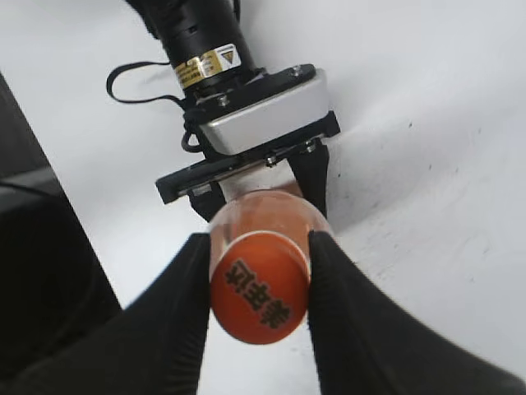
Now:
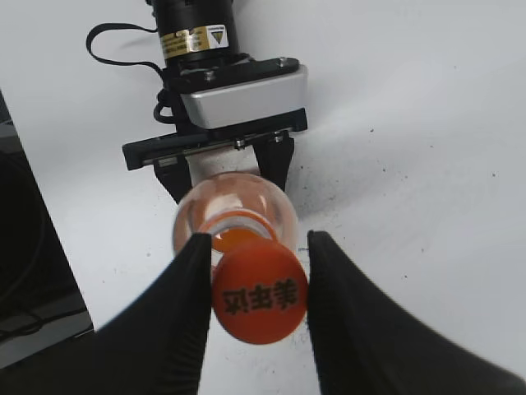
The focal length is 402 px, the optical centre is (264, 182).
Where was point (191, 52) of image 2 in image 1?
[205, 78]
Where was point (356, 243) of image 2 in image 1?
[411, 248]
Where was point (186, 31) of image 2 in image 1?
[197, 58]
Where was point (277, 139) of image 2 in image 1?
[309, 149]
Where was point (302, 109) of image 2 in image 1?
[331, 113]
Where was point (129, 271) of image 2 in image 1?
hidden
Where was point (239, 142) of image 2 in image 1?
[270, 159]
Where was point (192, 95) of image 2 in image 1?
[210, 124]
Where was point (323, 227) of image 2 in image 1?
[372, 236]
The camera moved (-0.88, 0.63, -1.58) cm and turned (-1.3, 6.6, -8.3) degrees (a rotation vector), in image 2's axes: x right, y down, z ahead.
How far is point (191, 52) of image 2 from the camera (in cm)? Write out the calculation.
Same point in image 1: (205, 78)
Lens distortion: small
Without the rotation = (205, 78) rotated by (1.3, -6.6, 8.3) degrees = (173, 55)
Shift in x = 173 - 191 = -18 px
Pixels from centre = 173 - 264 = -91 px
Depth = (focal length * move right - pixels from centre * move ahead) / shift = (402 * (-0.88) - (-91) * (-1.58)) / (-18) = (-353.76 - 143.78) / (-18) = -497.54 / (-18) = 27.6 cm
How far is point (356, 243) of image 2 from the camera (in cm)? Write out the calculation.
Same point in image 1: (411, 248)
Lens distortion: small
Without the rotation = (411, 248) rotated by (1.3, -6.6, 8.3) degrees = (350, 253)
Shift in y = 253 - 243 = 10 px
Pixels from centre = 253 - 182 = 71 px
Depth = (focal length * move down - pixels from centre * move ahead) / shift = (402 * 0.63 - 71 * (-1.58)) / 10 = (253.26 - (-112.18)) / 10 = 365.44 / 10 = 36.5 cm
